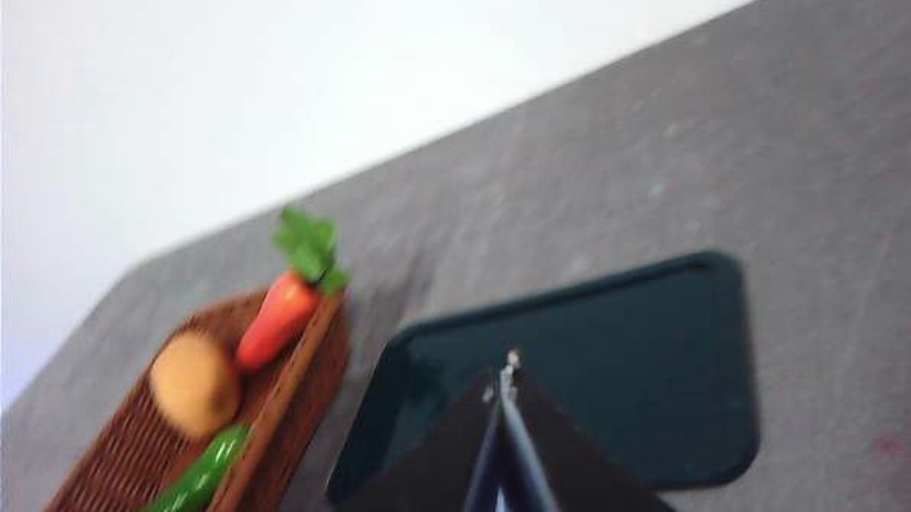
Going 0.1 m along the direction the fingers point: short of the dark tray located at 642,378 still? yes
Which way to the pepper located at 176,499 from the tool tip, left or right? Left.
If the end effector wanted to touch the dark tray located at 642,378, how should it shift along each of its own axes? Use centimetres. The hand-frame displacement from the fingertips to the dark tray located at 642,378 is 7.9 cm to the right, 13.5 cm down and 23.3 cm forward.
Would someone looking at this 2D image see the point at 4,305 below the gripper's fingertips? No.
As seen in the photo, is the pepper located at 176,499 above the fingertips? No.
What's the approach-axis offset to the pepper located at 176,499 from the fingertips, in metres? About 0.272 m.
